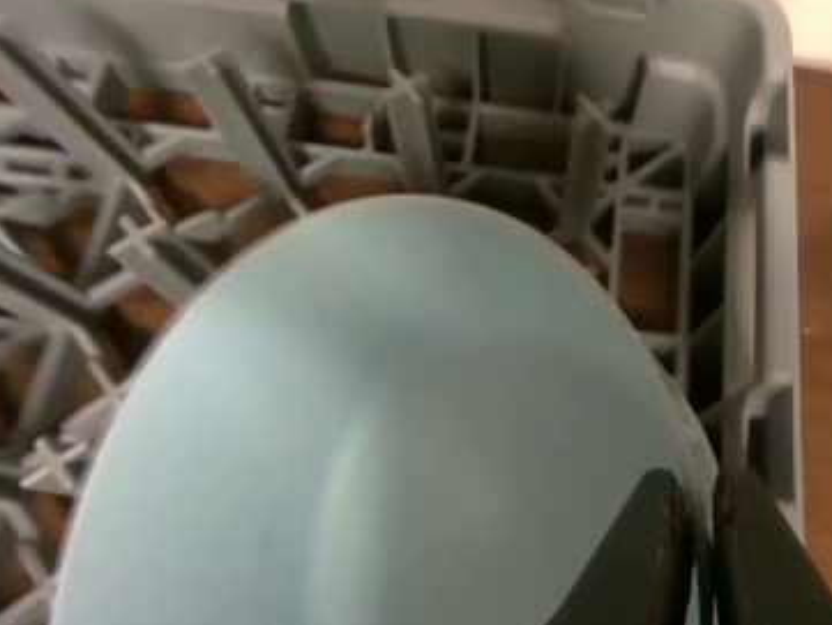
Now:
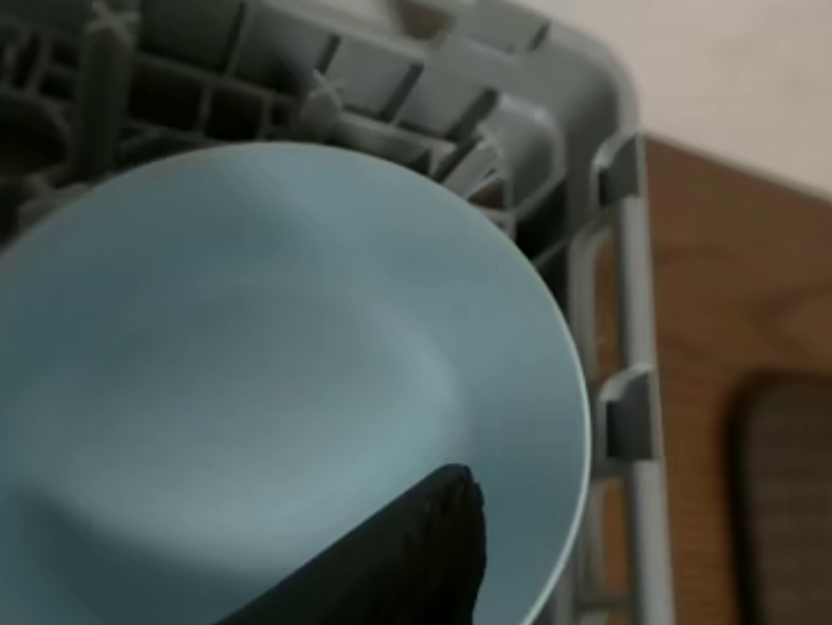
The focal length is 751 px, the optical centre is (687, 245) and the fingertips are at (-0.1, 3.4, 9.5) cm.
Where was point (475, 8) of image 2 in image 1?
out of view
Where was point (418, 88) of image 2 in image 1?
[567, 68]
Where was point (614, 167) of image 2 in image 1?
[770, 124]
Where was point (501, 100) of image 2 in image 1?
[650, 65]
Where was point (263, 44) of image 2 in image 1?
[415, 51]
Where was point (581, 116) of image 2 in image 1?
[737, 66]
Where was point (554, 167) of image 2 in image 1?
[717, 133]
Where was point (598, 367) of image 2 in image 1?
[750, 379]
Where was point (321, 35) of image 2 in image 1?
[464, 31]
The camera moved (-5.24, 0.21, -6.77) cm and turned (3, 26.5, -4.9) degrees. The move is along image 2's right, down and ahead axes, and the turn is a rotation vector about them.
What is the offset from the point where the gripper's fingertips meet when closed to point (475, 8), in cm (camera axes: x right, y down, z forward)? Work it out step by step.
In image 1: out of view, so can't triangulate
Depth ≈ 27.0 cm
Right of the camera = (x − centre x) × depth ÷ focal length = (475 − 687) × 27.0 ÷ 751 = -7.6 cm
Down from the camera = (y − centre y) × depth ÷ focal length = (8 − 245) × 27.0 ÷ 751 = -8.5 cm
From the fingertips = (right, down, depth) − fingertips = (-7.6, -8.5, 27.0) − (-0.1, 3.4, 9.5) = (-7.5, -11.9, 17.5) cm
Between the fingers? no
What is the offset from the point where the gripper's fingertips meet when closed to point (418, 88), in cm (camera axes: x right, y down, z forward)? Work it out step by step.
In image 1: (567, 68)
Lens distortion: small
With the camera's turn undone = (567, 68) rotated by (-3, -26.5, 4.9) degrees = (174, 49)
Disparity in x = 174 − 418 = -244 px
Pixels from centre = 174 − 687 = -513 px
Depth = (focal length × move right − pixels from centre × move ahead) ÷ disparity = (751 × (-5.24) − (-513) × (-6.77)) ÷ (-244) = (-3935.24 − 3473.01) ÷ (-244) = -7408.25 ÷ (-244) = 30.4 cm
Right of the camera = (x − centre x) × depth ÷ focal length = (418 − 687) × 30.4 ÷ 751 = -10.9 cm
Down from the camera = (y − centre y) × depth ÷ focal length = (88 − 245) × 30.4 ÷ 751 = -6.4 cm
From the fingertips = (right, down, depth) − fingertips = (-10.9, -6.4, 30.4) − (-0.1, 3.4, 9.5) = (-10.8, -9.8, 20.9) cm
Between the fingers? no
